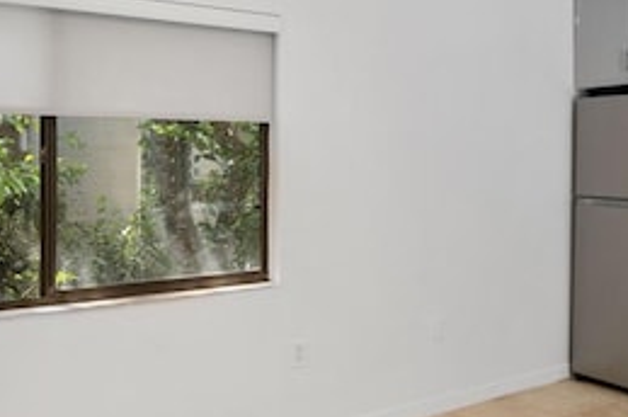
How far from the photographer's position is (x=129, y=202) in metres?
3.28

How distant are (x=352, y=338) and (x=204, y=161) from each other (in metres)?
1.08

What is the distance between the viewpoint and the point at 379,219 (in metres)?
3.74

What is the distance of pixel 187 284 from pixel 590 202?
226 centimetres

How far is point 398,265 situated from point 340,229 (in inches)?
15.4

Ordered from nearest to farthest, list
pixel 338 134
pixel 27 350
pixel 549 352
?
pixel 27 350 < pixel 338 134 < pixel 549 352

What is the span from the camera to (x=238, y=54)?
11.0 ft

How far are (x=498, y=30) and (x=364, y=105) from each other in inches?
38.3

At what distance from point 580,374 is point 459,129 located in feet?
5.34

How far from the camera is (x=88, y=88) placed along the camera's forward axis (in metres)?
3.06

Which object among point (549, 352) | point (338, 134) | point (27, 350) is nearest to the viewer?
point (27, 350)

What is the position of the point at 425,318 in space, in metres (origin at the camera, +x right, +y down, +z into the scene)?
(0.58, 0.55, 3.93)

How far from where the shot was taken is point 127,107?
10.3 ft

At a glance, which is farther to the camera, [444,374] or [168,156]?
[444,374]

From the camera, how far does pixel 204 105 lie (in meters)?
3.29

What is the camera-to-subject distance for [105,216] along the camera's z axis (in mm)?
3225

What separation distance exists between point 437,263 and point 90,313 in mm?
1680

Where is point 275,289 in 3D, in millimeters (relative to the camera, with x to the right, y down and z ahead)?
(-153, 350, 3492)

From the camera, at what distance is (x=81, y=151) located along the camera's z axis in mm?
3147

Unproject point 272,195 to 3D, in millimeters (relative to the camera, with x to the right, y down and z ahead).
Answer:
(-166, -64, 3493)

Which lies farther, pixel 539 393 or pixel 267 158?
pixel 539 393

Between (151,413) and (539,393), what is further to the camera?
(539,393)

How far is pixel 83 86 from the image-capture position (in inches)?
120
